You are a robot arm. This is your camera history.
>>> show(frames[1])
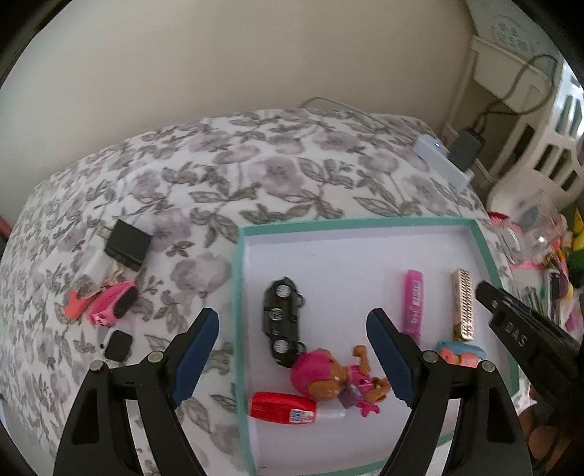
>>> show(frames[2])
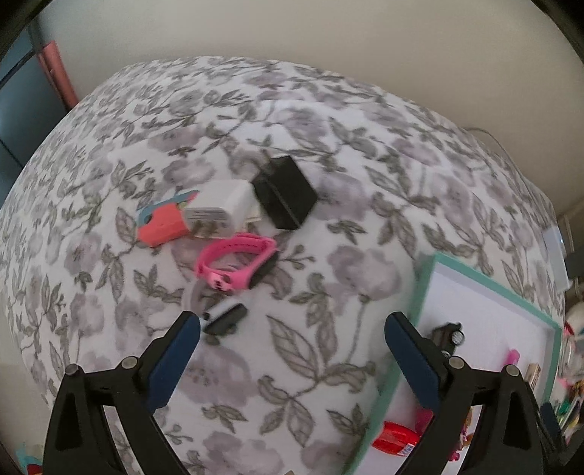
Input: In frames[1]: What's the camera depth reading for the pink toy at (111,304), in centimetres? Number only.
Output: 16.5
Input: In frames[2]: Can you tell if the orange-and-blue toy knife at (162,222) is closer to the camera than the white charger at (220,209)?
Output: no
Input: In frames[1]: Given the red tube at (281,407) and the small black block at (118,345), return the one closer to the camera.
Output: red tube
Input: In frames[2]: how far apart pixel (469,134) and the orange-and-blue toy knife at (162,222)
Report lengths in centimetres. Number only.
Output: 49.4
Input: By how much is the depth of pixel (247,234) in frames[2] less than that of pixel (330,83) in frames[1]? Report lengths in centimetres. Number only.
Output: 17.3
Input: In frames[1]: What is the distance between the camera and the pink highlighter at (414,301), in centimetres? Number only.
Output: 19.0
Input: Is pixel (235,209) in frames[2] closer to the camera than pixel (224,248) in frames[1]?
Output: yes
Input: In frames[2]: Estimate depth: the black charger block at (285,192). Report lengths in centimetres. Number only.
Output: 18.1
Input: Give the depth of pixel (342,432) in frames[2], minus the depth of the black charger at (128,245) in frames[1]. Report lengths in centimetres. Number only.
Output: -6.4
